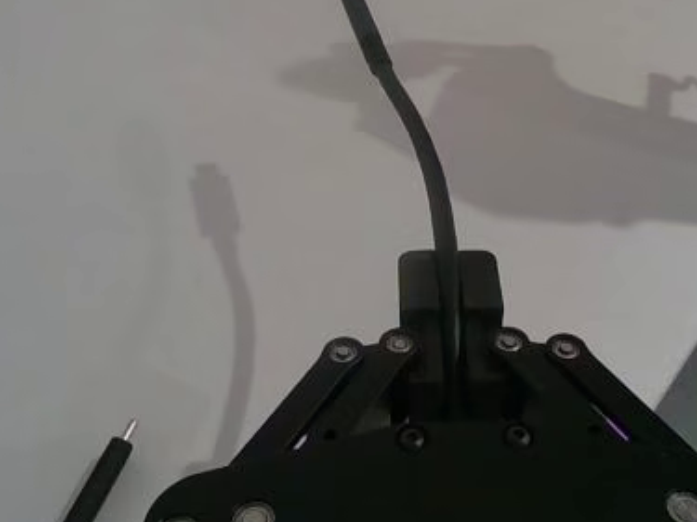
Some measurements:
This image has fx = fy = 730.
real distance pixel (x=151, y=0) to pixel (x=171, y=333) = 194 millimeters
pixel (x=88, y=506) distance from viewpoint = 229 millimeters
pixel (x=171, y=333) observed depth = 268 millimeters
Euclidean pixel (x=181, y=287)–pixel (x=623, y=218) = 174 millimeters
